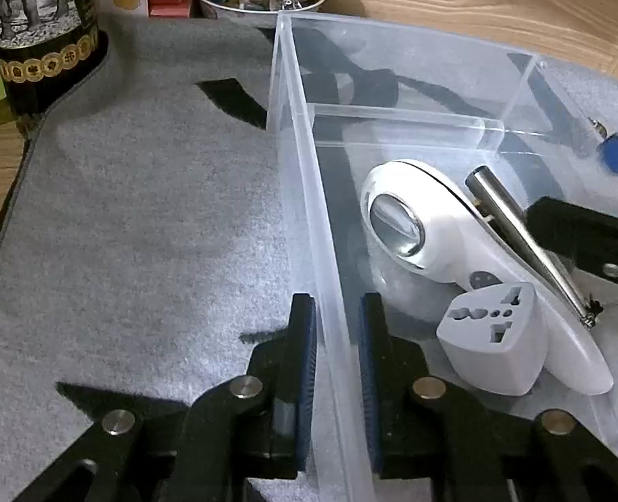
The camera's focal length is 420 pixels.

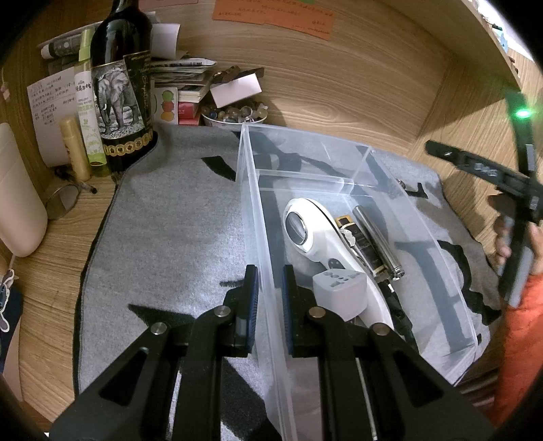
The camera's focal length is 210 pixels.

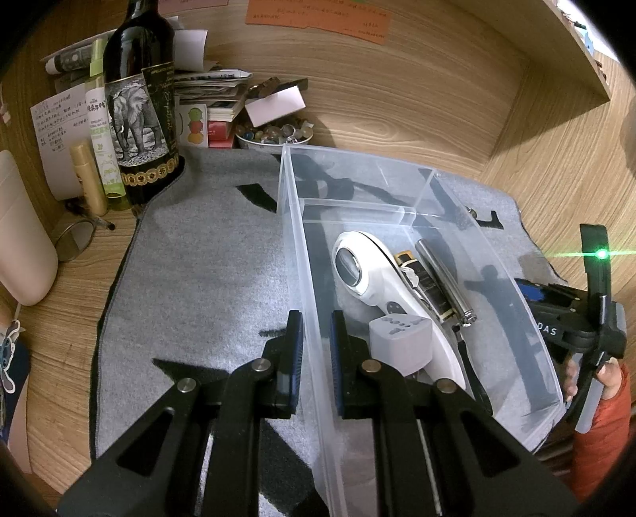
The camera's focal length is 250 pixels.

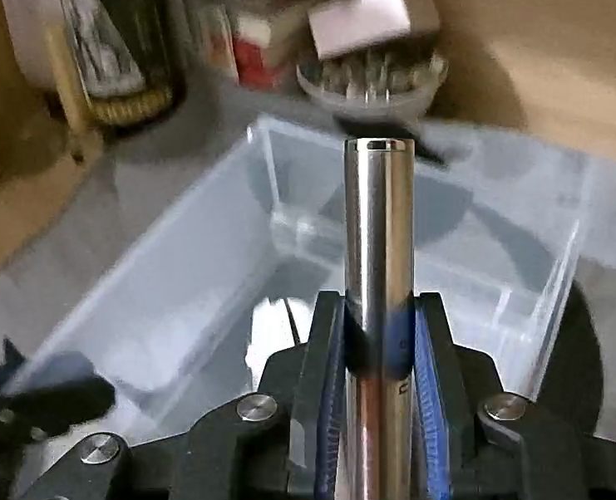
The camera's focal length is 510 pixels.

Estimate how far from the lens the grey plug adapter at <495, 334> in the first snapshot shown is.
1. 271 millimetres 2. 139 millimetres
2. 139 millimetres
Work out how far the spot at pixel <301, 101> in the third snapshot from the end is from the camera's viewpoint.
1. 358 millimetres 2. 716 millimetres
1. 358 millimetres
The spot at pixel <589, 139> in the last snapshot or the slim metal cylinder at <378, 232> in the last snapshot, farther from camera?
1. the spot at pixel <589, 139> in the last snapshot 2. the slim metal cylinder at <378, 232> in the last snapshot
1. the spot at pixel <589, 139> in the last snapshot
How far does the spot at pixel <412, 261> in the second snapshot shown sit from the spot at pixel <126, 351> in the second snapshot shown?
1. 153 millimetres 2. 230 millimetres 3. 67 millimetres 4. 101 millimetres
2. 230 millimetres
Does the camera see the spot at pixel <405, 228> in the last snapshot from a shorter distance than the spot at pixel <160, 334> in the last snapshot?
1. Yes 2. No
1. Yes
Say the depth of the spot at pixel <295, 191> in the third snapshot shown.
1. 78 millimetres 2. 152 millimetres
2. 152 millimetres
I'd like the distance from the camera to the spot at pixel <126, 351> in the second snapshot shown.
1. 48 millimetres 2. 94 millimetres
1. 48 millimetres
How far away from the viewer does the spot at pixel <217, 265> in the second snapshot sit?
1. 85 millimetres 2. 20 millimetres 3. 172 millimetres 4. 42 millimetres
3. 172 millimetres
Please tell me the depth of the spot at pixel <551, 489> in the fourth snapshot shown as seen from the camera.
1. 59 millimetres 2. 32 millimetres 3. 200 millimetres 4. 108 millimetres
1. 59 millimetres
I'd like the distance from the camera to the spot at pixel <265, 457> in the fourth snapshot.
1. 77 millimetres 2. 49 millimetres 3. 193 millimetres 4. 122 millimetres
1. 77 millimetres
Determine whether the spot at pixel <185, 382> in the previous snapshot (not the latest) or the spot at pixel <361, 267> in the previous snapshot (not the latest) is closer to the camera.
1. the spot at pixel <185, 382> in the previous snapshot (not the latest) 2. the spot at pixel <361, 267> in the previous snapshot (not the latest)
1. the spot at pixel <185, 382> in the previous snapshot (not the latest)
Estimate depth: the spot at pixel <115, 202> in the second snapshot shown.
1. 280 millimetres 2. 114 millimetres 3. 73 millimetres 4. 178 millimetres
4. 178 millimetres
